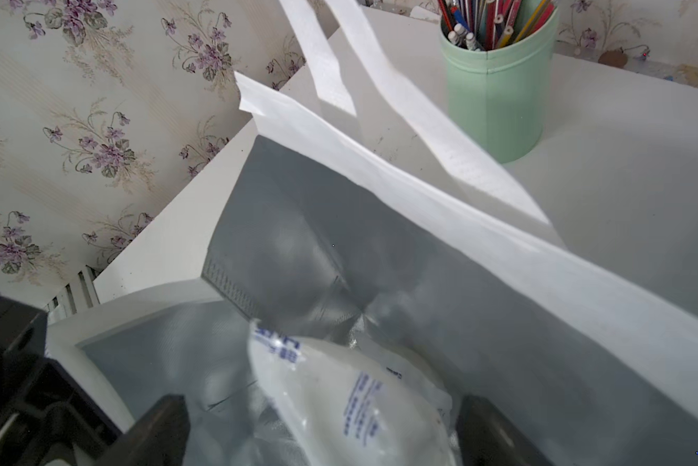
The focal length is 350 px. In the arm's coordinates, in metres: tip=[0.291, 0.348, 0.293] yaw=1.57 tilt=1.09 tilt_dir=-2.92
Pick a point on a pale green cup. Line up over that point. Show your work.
Pale green cup: at (496, 82)
Going straight down, the gripper lands at: (440, 451)
Gap right in the picture: about 0.114 m
Gap up in the picture: about 0.273 m
Picture right, in the arm's axes = (cos(yaw), sin(yaw)) = (cos(1.57), sin(1.57)) = (0.001, 1.000)
Picture up, in the arm's axes = (-sin(yaw), cos(yaw)) = (-1.000, 0.001)
Move = gap right * picture right + gap up * picture up = 0.114 * (0.001, 1.000) + 0.273 * (-1.000, 0.001) = (-0.273, 0.114) m
Target = tip + move = (0.291, 0.348) + (-0.273, 0.114) = (0.018, 0.462) m
Distance to move = sqrt((-0.273)^2 + 0.114^2) = 0.296 m
Already lined up (within 0.02 m)? 0.296 >= 0.02, so no
